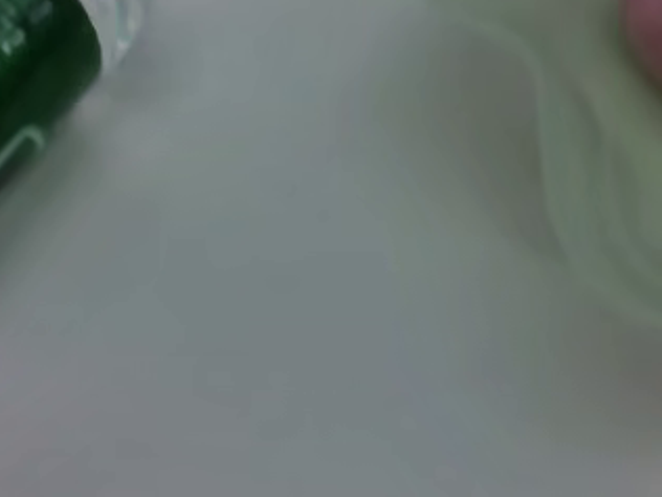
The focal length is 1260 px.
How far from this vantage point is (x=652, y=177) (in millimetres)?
270

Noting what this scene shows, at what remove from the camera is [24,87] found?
0.234 m

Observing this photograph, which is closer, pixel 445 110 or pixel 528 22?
pixel 528 22

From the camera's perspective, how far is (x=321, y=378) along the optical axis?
24.9cm

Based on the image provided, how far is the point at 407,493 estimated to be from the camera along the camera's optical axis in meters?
0.237

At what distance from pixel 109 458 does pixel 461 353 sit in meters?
0.070

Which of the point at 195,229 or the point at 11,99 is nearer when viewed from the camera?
the point at 11,99

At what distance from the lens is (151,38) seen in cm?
29.0

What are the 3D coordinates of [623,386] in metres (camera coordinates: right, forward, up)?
(0.058, 0.249, -0.027)

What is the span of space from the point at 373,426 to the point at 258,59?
92mm

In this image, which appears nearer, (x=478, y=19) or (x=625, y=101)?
(x=478, y=19)

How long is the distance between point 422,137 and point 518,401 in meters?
0.065

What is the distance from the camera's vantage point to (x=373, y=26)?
0.293m

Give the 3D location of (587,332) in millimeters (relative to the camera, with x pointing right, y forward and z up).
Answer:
(52, 254, -17)

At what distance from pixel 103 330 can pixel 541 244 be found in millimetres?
91

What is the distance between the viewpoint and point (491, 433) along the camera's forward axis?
0.244 metres

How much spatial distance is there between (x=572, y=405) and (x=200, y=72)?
0.111 meters

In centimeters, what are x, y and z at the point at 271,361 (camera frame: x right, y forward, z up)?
(-1.2, 25.0, -2.2)

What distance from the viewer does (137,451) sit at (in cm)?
24.1

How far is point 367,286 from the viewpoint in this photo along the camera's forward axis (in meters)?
0.259

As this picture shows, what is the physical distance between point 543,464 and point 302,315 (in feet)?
0.182
